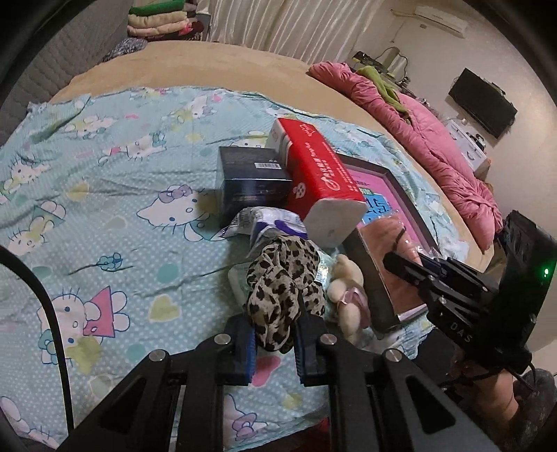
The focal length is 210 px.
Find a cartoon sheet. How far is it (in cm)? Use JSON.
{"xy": [104, 216], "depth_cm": 18.4}
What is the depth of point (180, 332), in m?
0.159
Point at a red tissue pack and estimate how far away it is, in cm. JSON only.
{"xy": [320, 173], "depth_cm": 20.9}
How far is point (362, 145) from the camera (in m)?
0.532
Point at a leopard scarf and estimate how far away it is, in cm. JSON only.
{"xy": [284, 284], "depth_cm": 9.9}
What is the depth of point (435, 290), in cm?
12.6
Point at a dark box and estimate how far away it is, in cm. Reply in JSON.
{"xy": [251, 181], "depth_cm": 20.5}
